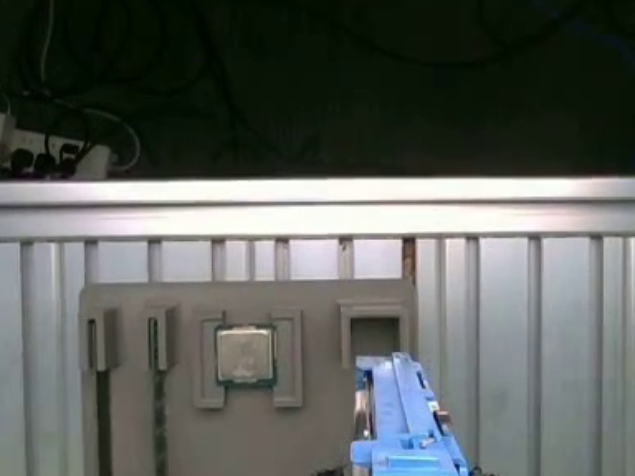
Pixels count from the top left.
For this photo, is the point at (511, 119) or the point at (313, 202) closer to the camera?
point at (313, 202)
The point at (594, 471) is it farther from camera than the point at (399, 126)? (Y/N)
N
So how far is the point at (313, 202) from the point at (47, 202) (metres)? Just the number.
0.166
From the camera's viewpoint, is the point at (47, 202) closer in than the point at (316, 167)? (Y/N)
Y
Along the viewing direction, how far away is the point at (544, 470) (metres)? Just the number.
0.406
